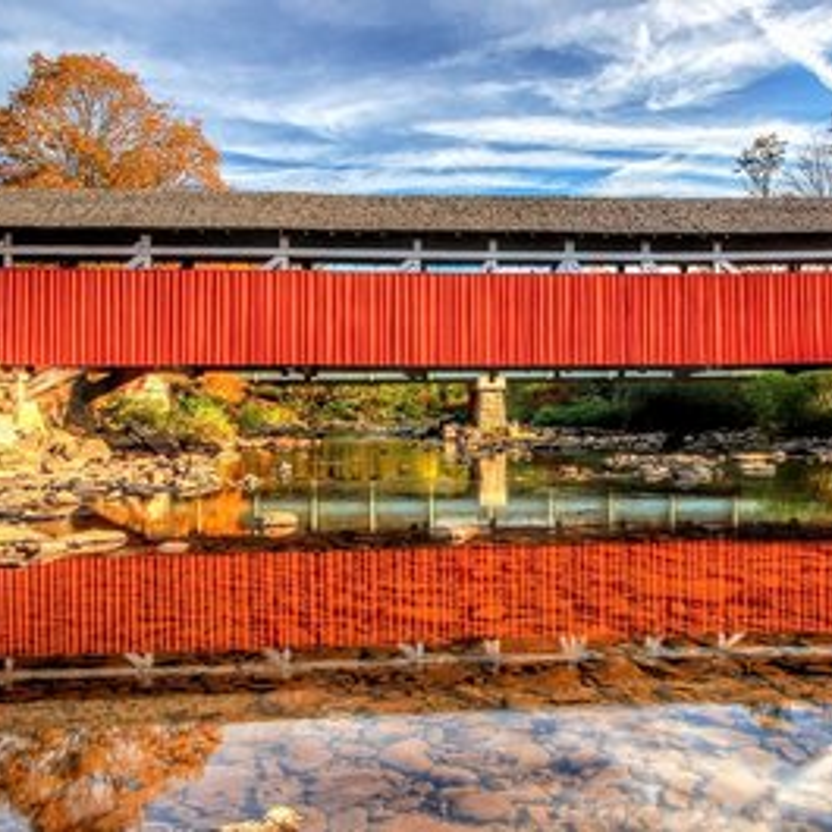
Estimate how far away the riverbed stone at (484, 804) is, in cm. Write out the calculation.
Opposite edges: (445, 801), (514, 809)
Physical span ≈ 28.3 cm
Apparent span = √((514 − 445)² + (809 − 801)²) = 69 px
Focal length ≈ 1070 px
Depth = focal length × physical span / apparent span = 1070 × 28.3 / 69 = 438.9 cm
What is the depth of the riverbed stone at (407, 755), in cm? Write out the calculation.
Opposite edges: (382, 758), (432, 758)
Physical span ≈ 23.1 cm
Apparent span = 432 − 382 = 50 px
Depth = focal length × physical span / apparent span = 1070 × 23.1 / 50 = 494.3 cm
